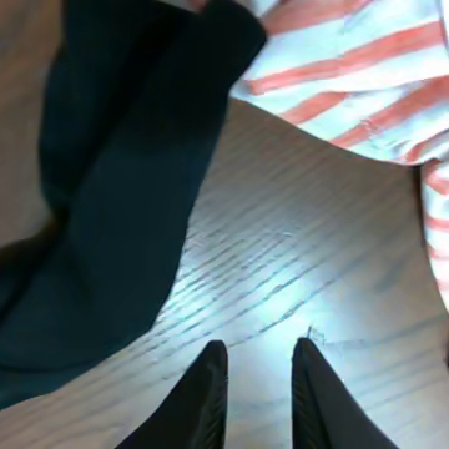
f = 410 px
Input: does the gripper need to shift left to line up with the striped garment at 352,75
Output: No.
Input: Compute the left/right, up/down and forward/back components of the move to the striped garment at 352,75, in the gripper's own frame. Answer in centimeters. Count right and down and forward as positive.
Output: (3.3, -5.9, 8.6)
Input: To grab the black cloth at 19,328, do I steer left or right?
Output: left
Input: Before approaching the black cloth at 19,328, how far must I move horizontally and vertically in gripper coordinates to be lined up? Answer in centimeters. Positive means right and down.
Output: (-12.4, 6.4)
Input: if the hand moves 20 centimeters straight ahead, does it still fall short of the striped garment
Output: No.
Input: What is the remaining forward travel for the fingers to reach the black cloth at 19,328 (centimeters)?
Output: 9.2
